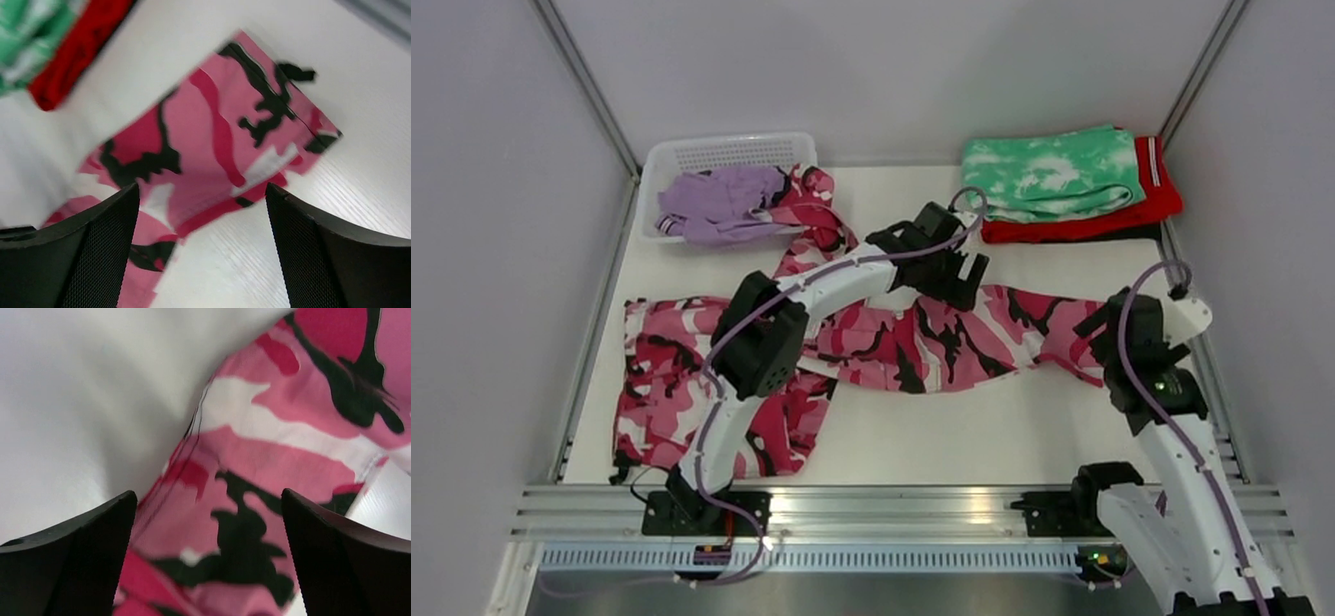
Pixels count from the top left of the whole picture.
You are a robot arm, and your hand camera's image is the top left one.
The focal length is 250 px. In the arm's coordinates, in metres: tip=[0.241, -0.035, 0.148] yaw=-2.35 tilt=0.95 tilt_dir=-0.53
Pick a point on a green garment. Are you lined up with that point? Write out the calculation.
Green garment: pixel (19, 25)
Spot straight below the gripper: (244, 177)
Error right in the image ≈ -0.246 m
Error up in the image ≈ 0.179 m
Image right, in the arm's axes = (cos(yaw), sin(yaw)) = (cos(-2.35), sin(-2.35)) = (-0.703, -0.711)
Image up, in the arm's axes = (-sin(yaw), cos(yaw)) = (0.711, -0.703)
Move = error right · image right + error up · image up = -0.246 · (-0.703, -0.711) + 0.179 · (0.711, -0.703) = (0.300, 0.049) m
Goal = tip + move = (0.241, -0.035) + (0.300, 0.049) = (0.541, 0.014) m
Length of the move = √(0.300² + 0.049²) = 0.304 m
Lined up (within 0.02 m)? 0.304 ≥ 0.02, so no
